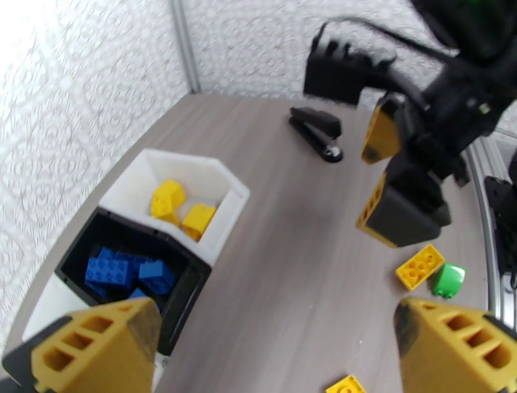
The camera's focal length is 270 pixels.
In a mirror-image copy of the picture, is the yellow lego at (426,262) farther left than the yellow brick at (171,189)?
Yes.
To pass between the yellow lego at (426,262) and the blue brick at (155,275) without going around either, which side of the blue brick at (155,275) should the fingers skim past, right or left?
Right.
If the yellow brick at (171,189) switched sides relative to the gripper, would it end up on the camera's left?
No.
